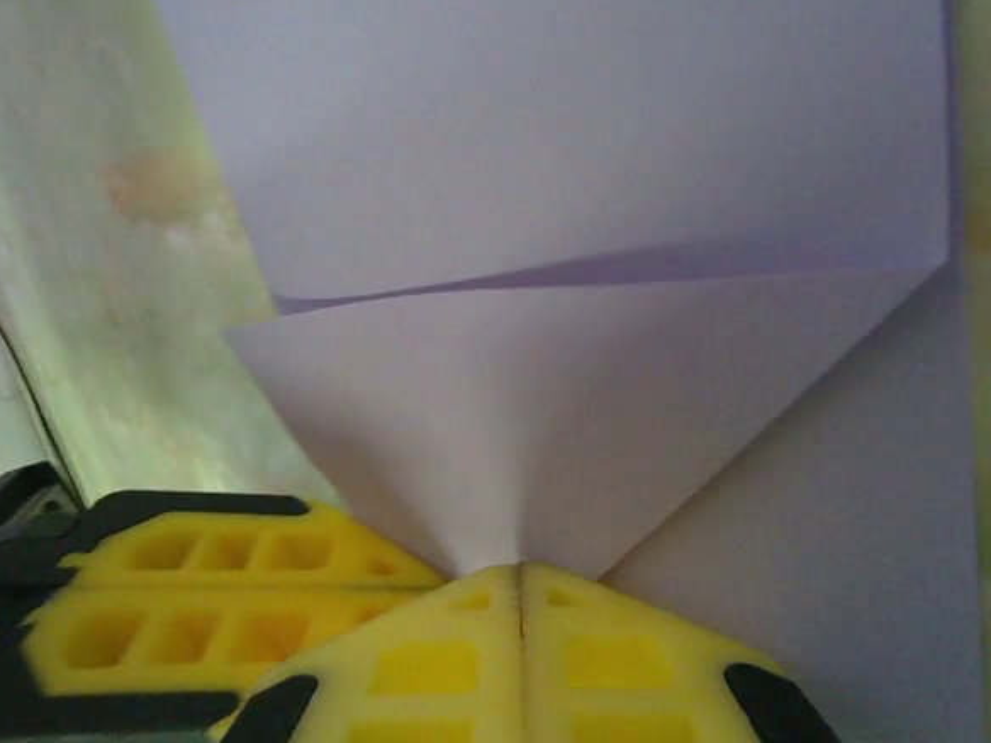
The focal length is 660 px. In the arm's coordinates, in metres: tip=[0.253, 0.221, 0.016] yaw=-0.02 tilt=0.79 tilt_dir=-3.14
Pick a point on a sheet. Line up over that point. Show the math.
Sheet: pixel (604, 133)
Where the gripper would land: (538, 580)
Error right in the picture ≈ 0.010 m
Error up in the picture ≈ 0.063 m
Picture right, in the arm's axes = (cos(yaw), sin(yaw)) = (cos(-0.02), sin(-0.02)) = (1.000, -0.020)
Picture up, in the arm's axes = (-sin(yaw), cos(yaw)) = (0.020, 1.000)
Move = error right × picture right + error up × picture up = 0.010 × (1.000, -0.020) + 0.063 × (0.020, 1.000) = (0.011, 0.063) m
Target = tip + move = (0.253, 0.221) + (0.011, 0.063) = (0.264, 0.284) m
Distance to move = √(0.011² + 0.063²) = 0.064 m
Lined up before moving (within 0.02 m)? 0.064 ≥ 0.02, so no
